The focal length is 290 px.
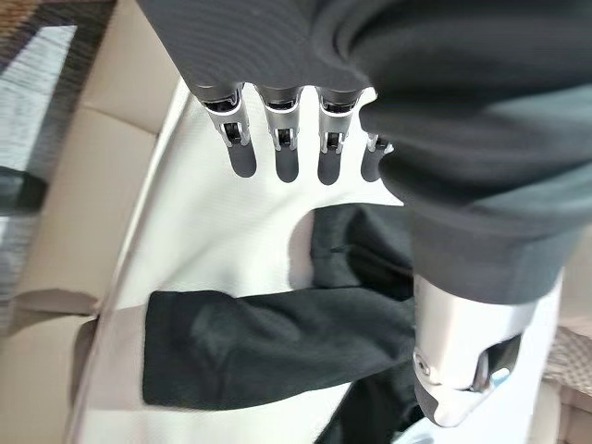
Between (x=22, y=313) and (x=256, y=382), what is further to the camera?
(x=22, y=313)

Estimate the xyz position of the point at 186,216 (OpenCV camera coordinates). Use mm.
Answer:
(-114, -22, 286)

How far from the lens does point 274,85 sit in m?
0.083

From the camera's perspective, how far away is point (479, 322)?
69 millimetres

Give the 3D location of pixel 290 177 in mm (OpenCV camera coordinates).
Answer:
(-7, -37, 175)

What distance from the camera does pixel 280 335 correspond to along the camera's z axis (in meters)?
0.245

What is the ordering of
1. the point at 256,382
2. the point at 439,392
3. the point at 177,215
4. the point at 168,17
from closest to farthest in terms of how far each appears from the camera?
the point at 168,17, the point at 439,392, the point at 256,382, the point at 177,215

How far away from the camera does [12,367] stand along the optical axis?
28.8cm

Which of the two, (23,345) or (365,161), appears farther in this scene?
(23,345)

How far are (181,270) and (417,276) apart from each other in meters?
0.248

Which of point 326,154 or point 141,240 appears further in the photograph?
point 141,240

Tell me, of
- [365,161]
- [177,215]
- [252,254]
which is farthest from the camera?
[177,215]

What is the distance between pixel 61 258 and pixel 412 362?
1.204 ft

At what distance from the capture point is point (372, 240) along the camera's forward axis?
0.865 ft

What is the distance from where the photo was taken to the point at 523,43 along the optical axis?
0.039 m

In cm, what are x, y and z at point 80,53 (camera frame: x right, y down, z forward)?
(-37.1, -31.2, 48.3)

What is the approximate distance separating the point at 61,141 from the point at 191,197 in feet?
1.206

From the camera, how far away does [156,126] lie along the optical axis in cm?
33.3

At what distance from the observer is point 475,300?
0.215 feet

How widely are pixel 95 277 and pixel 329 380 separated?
27.0cm

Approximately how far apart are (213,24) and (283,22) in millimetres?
17

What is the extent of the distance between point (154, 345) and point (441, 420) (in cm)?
21.7

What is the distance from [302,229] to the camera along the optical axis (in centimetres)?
26.3
